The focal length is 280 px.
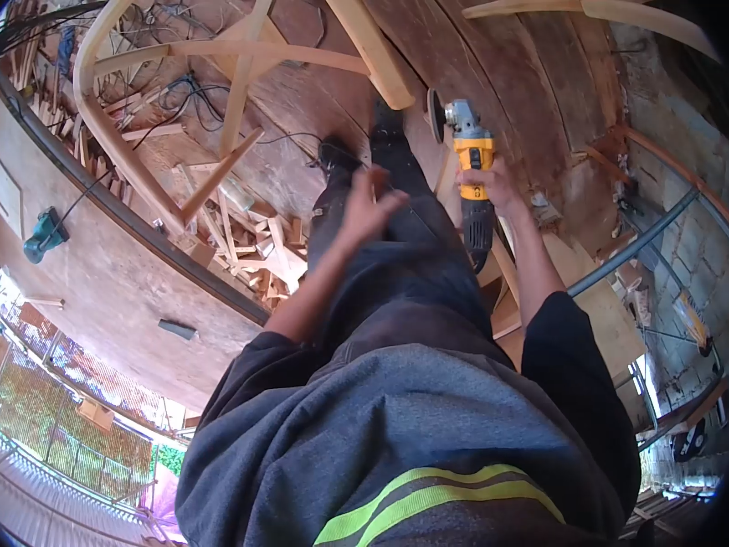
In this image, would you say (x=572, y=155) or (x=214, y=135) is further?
(x=572, y=155)

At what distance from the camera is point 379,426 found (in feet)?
0.520

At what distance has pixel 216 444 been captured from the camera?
0.164 m

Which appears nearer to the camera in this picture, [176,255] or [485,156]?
[485,156]

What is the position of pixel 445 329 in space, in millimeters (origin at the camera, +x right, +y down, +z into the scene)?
(95, 65, 312)

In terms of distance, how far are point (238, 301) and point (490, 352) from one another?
0.605 meters

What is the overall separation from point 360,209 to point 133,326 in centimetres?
85.8

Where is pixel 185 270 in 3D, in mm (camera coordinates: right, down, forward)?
(-412, -6, 553)

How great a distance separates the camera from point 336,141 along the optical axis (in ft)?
3.479

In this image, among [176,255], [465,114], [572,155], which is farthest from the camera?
[572,155]

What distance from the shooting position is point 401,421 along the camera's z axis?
0.150 meters

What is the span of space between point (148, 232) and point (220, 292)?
0.235m

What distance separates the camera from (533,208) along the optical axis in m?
1.363

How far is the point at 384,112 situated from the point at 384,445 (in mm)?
1110

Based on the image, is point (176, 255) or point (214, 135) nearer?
point (176, 255)

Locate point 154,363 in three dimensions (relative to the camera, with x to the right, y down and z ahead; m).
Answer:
(-0.864, 0.380, 0.874)

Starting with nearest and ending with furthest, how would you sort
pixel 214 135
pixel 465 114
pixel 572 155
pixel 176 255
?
pixel 465 114, pixel 176 255, pixel 214 135, pixel 572 155

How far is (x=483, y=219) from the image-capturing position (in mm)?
438

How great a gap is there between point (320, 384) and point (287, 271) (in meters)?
1.281

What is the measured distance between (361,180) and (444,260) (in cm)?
26.3

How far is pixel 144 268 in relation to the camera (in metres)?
0.521

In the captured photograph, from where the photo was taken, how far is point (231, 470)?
0.468ft

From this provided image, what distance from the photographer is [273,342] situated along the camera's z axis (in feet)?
1.239
